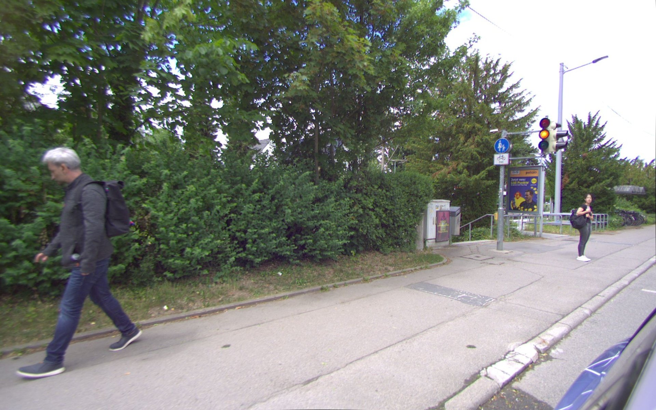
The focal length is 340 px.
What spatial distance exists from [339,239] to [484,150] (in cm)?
867

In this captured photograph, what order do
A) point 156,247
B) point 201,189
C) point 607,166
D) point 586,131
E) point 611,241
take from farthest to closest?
point 586,131
point 607,166
point 611,241
point 201,189
point 156,247

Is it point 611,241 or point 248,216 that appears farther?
point 611,241

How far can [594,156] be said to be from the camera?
19.6m

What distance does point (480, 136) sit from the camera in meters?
12.8

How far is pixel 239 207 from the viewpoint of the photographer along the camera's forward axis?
5.64m

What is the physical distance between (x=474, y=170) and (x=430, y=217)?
496 cm

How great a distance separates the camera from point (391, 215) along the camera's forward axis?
8.33 meters

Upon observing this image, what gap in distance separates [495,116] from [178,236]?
41.7 ft

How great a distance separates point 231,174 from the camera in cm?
597

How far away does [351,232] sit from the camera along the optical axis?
675 centimetres

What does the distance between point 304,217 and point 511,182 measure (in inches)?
497

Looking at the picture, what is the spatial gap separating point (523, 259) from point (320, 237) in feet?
17.6

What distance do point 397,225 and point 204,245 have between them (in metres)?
5.21

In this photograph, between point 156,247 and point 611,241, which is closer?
point 156,247

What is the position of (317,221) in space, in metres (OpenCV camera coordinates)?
(-0.11, 0.38, 6.48)

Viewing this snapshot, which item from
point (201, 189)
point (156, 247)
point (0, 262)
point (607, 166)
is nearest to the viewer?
point (0, 262)

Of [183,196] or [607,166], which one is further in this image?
[607,166]

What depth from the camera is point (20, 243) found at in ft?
11.5

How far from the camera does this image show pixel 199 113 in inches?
244

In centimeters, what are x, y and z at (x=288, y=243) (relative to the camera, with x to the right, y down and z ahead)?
(-69, 82, 671)

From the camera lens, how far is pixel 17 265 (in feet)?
12.4

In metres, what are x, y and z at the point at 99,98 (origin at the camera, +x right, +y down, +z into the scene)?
(-3.54, -1.56, 5.35)
